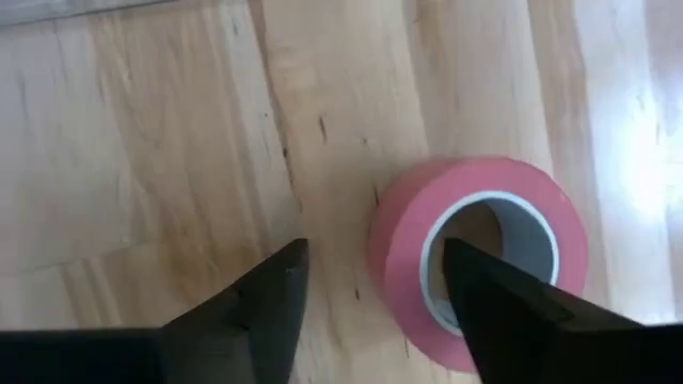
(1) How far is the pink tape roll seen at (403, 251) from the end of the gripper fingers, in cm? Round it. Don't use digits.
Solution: two centimetres
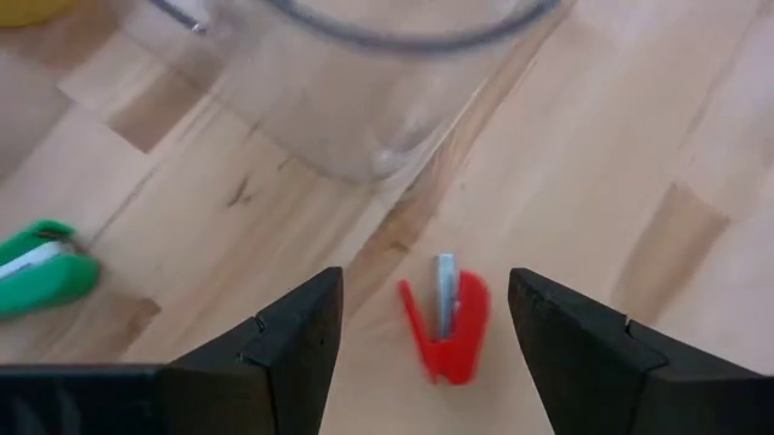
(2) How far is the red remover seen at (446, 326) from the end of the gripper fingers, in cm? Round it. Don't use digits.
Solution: five centimetres
